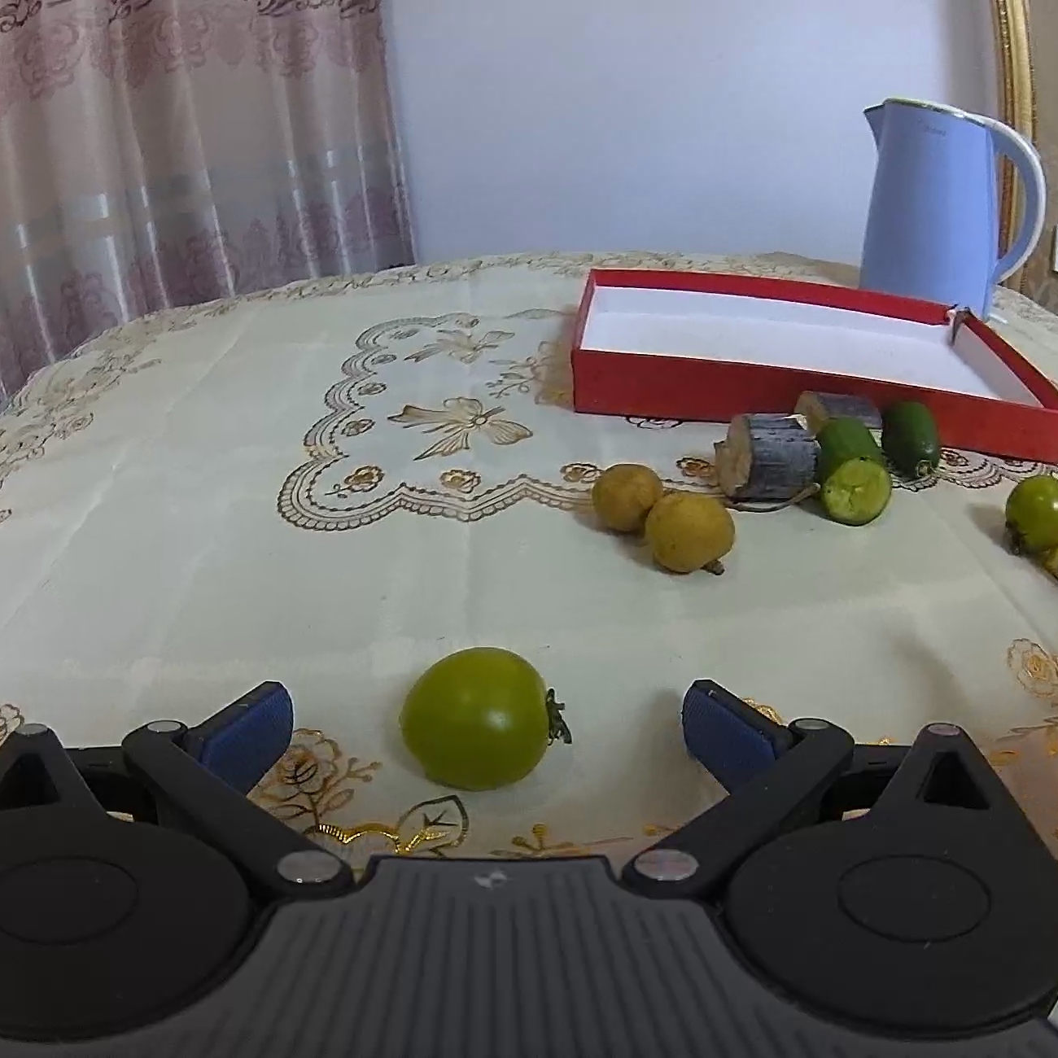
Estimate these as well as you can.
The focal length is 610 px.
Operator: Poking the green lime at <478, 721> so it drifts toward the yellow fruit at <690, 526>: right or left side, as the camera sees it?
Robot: left
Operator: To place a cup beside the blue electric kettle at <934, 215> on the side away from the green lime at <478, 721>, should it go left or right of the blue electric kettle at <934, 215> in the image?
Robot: right
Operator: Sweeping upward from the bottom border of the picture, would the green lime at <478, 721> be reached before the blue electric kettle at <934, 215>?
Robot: yes
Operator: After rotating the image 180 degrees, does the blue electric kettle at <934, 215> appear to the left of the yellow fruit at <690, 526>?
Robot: yes
